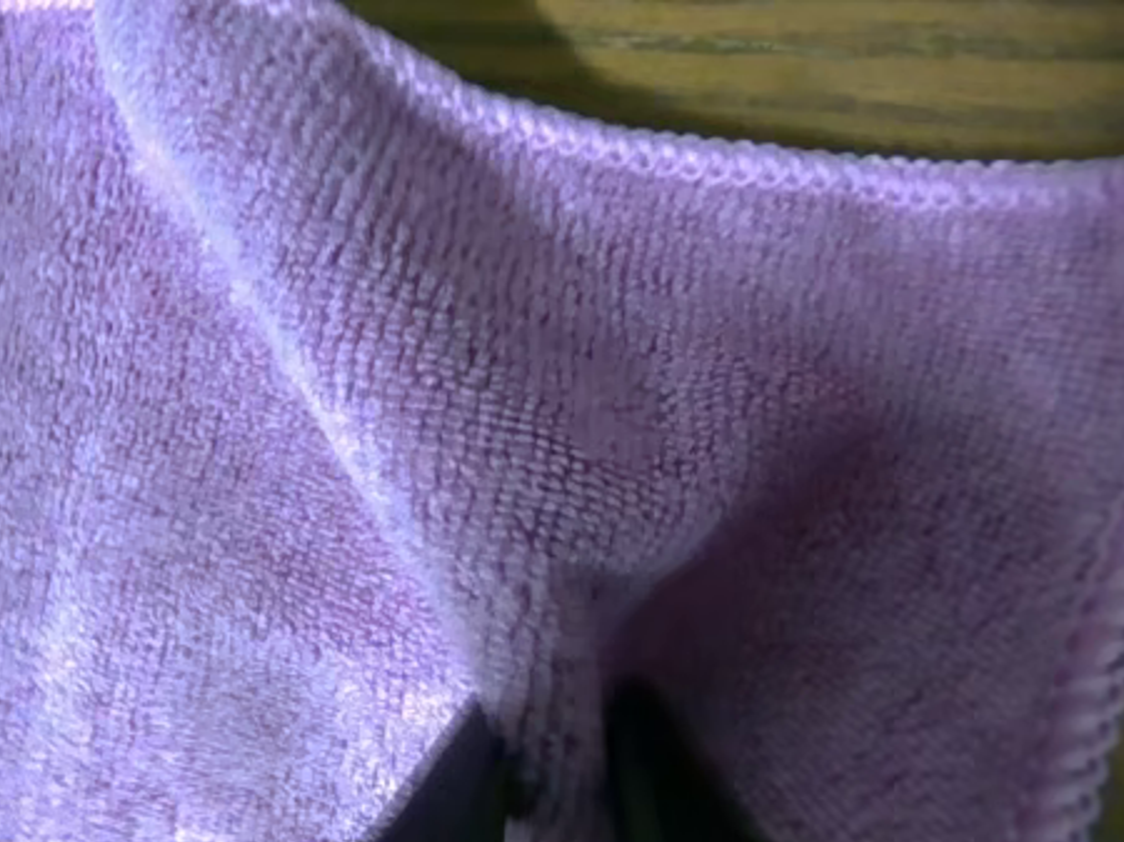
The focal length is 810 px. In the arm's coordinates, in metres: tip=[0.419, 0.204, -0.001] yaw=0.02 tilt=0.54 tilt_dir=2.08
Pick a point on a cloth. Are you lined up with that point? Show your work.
Cloth: pixel (365, 398)
Spot straight below the gripper: (565, 744)
Gap right in the picture ≈ -0.026 m
Gap up in the picture ≈ 0.042 m
Picture right, in the arm's axes = (cos(yaw), sin(yaw)) = (cos(0.02), sin(0.02)) = (1.000, 0.020)
Picture up, in the arm's axes = (-sin(yaw), cos(yaw)) = (-0.020, 1.000)
Move = gap right × picture right + gap up × picture up = -0.026 × (1.000, 0.020) + 0.042 × (-0.020, 1.000) = (-0.027, 0.041) m
Goal = tip + move = (0.419, 0.204) + (-0.027, 0.041) = (0.392, 0.245) m
Distance to move = √((-0.027)² + 0.041²) = 0.049 m
Lined up (within 0.02 m)? 0.049 ≥ 0.02, so no
